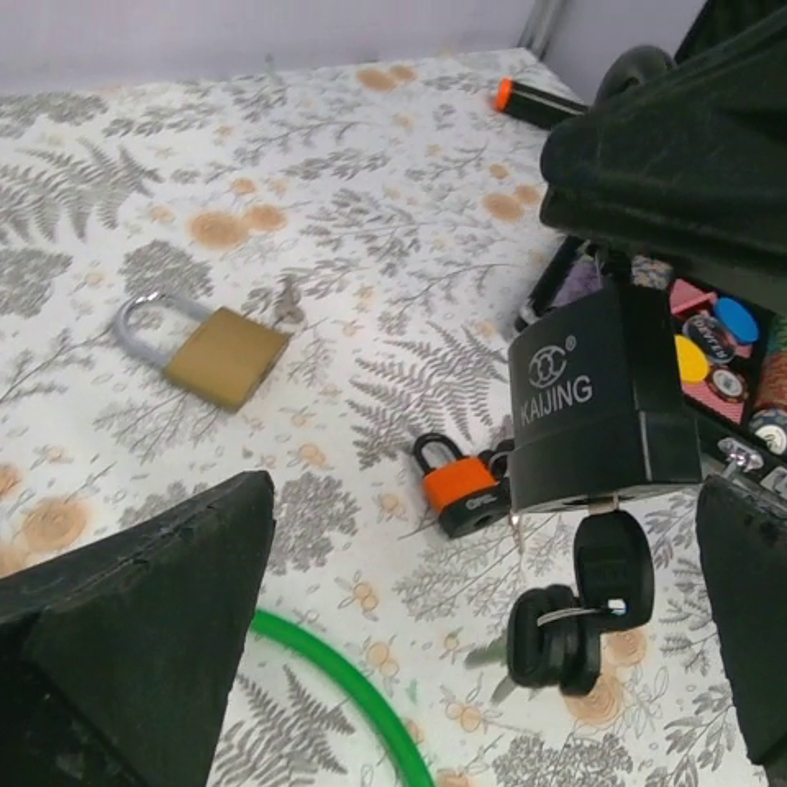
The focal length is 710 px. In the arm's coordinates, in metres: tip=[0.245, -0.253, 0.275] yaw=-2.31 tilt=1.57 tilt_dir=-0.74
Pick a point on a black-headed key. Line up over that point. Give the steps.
Black-headed key: at (614, 561)
Spot straight below the gripper: (303, 769)
Offset right in the image ~ 0.033 m
Offset up in the image ~ -0.009 m (as if seen from straight overhead; perspective puts the point's pixel above the landing spot)
Image right, in the arm's axes = (cos(yaw), sin(yaw)) = (cos(-2.31), sin(-2.31)) = (-0.674, -0.739)
Image up, in the arm's axes = (-sin(yaw), cos(yaw)) = (0.739, -0.674)
Move = offset right * image right + offset up * image up = 0.033 * (-0.674, -0.739) + (-0.009) * (0.739, -0.674) = (-0.029, -0.018) m
New position = tip + move = (0.245, -0.253) + (-0.029, -0.018) = (0.216, -0.271) m
Length of the move = sqrt((-0.029)**2 + (-0.018)**2) = 0.034 m
Lined up before the move (within 0.02 m)? 0.034 >= 0.02, so no
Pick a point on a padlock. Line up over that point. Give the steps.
Padlock: at (222, 361)
Spot straight below the gripper: (303, 769)
Offset right in the image ~ -0.091 m
Offset up in the image ~ 0.222 m
Image right, in the arm's axes = (cos(yaw), sin(yaw)) = (cos(-2.31), sin(-2.31)) = (-0.674, -0.739)
Image up, in the arm's axes = (-sin(yaw), cos(yaw)) = (0.739, -0.674)
Move = offset right * image right + offset up * image up = -0.091 * (-0.674, -0.739) + 0.222 * (0.739, -0.674) = (0.225, -0.082) m
New position = tip + move = (0.245, -0.253) + (0.225, -0.082) = (0.470, -0.335) m
Length of the move = sqrt(0.225**2 + (-0.082)**2) = 0.239 m
Lined up before the move (within 0.02 m)? 0.239 >= 0.02, so no
